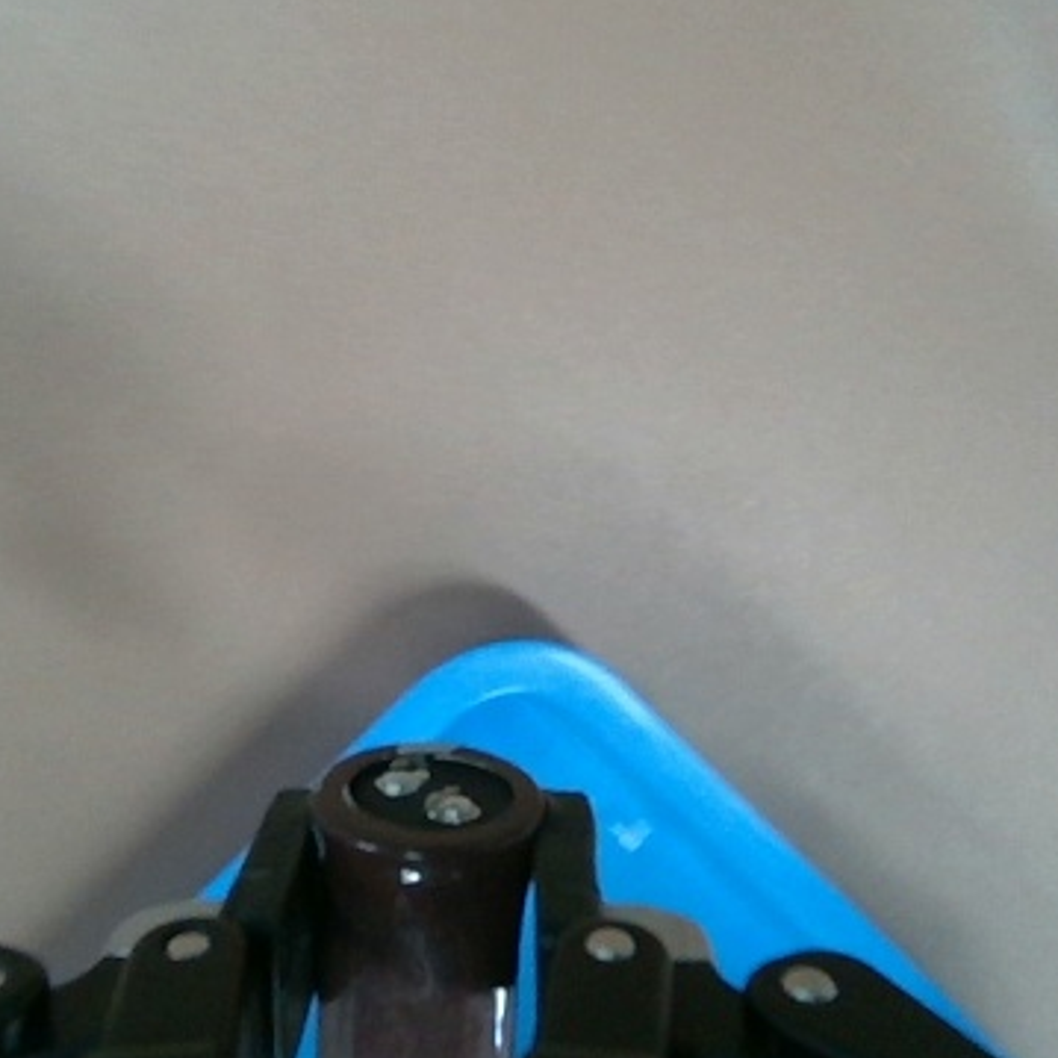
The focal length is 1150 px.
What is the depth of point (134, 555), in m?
0.29
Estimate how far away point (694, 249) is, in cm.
30.5
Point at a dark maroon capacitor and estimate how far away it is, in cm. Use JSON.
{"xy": [425, 829], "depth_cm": 13.7}
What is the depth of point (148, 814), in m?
0.31
